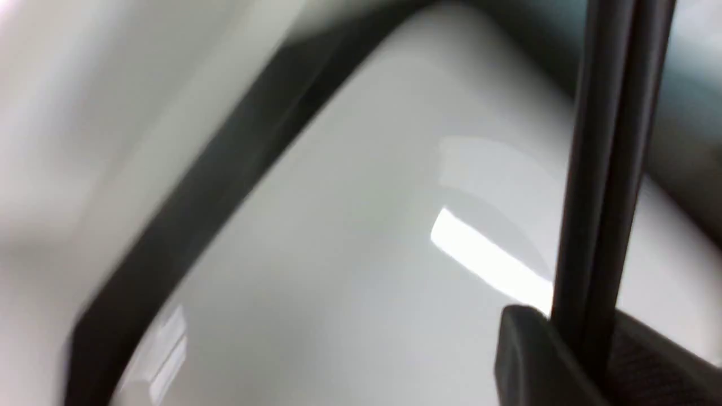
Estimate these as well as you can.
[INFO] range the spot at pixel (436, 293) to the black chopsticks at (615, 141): 19 cm
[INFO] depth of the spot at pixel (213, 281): 28 cm
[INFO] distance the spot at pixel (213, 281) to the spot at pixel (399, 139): 13 cm
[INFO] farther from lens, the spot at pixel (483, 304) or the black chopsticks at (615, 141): the spot at pixel (483, 304)
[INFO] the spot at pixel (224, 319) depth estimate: 28 cm
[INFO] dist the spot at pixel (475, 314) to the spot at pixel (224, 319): 14 cm
